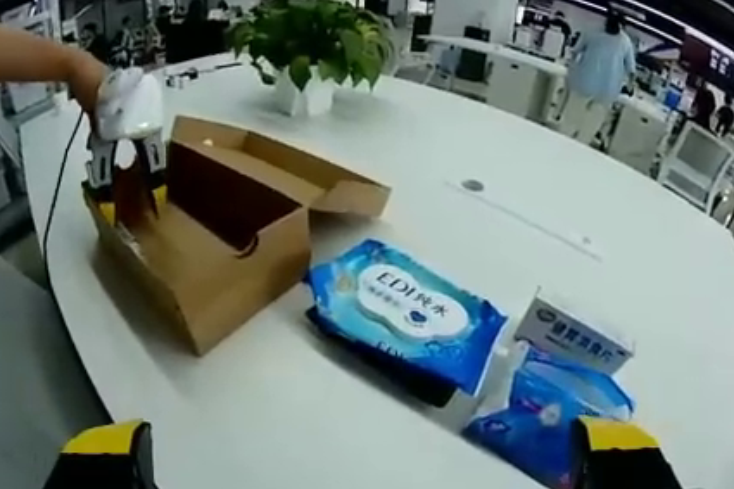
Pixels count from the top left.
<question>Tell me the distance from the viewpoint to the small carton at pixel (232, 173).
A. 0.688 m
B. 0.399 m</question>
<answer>B</answer>
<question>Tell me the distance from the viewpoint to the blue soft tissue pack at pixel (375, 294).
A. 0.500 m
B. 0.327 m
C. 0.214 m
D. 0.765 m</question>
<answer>B</answer>
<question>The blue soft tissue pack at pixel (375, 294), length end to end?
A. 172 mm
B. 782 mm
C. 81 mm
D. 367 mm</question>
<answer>A</answer>
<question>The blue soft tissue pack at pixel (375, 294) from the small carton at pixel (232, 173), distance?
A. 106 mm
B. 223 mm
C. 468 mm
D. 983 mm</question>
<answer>B</answer>
